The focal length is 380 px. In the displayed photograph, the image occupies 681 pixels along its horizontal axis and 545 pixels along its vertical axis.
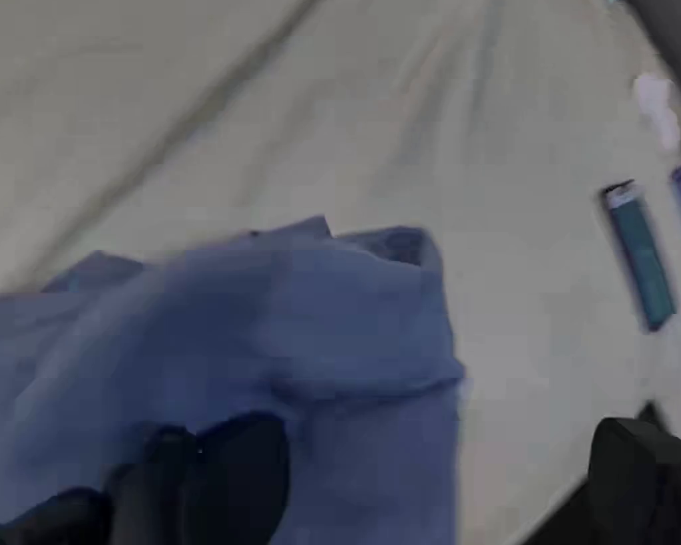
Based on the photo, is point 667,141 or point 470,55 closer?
point 470,55

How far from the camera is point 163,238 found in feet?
0.548

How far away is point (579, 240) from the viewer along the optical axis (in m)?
0.288

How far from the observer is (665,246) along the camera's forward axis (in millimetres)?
366

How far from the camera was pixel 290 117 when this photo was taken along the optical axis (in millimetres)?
201

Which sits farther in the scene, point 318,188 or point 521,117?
point 521,117

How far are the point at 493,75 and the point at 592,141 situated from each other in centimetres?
15.6

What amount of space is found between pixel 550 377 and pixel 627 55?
0.593 m

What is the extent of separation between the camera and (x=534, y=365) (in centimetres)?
24.0

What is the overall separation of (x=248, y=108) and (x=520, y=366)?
0.235 metres

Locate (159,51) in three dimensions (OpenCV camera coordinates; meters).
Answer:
(-0.107, -0.115, 0.175)

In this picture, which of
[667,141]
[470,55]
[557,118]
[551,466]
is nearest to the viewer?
[551,466]

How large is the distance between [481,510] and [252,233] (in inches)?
8.33

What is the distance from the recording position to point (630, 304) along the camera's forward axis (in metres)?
0.304

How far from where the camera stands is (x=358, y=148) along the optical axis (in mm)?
214

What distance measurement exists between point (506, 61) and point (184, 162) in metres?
0.288

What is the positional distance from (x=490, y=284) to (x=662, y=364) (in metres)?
0.289

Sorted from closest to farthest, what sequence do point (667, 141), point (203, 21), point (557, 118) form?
point (203, 21) < point (557, 118) < point (667, 141)

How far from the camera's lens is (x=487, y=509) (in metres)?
0.202

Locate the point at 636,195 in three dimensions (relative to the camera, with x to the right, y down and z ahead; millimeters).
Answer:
(347, -92, 348)

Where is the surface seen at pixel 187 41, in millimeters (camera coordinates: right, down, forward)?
(-94, -125, 182)

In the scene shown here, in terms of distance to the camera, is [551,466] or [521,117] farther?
[521,117]

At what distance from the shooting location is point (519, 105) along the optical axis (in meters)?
0.284
